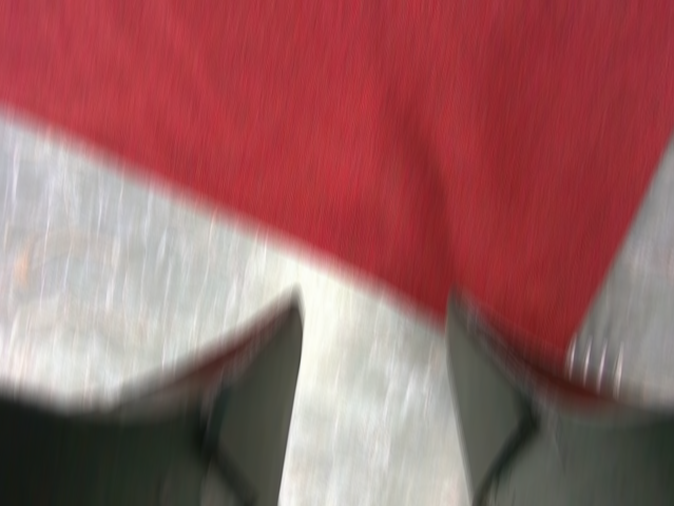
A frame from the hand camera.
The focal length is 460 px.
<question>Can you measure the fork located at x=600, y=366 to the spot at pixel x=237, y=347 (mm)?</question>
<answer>Around 140 mm, point to point.</answer>
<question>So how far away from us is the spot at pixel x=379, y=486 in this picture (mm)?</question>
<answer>201 mm from the camera.</answer>
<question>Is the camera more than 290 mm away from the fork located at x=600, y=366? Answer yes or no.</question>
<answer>No.</answer>
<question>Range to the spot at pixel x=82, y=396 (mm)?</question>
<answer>Somewhere near 263 mm.</answer>
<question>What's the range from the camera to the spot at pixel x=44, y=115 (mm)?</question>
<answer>About 263 mm.</answer>
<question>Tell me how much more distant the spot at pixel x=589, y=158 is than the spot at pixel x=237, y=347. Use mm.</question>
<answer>Something like 63 mm.</answer>
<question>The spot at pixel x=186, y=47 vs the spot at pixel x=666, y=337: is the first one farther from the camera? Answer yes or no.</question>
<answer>Yes.</answer>
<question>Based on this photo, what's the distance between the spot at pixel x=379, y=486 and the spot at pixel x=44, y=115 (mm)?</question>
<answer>Just about 260 mm.</answer>
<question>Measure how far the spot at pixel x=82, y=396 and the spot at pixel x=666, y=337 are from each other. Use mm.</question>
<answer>Around 287 mm, point to point.</answer>
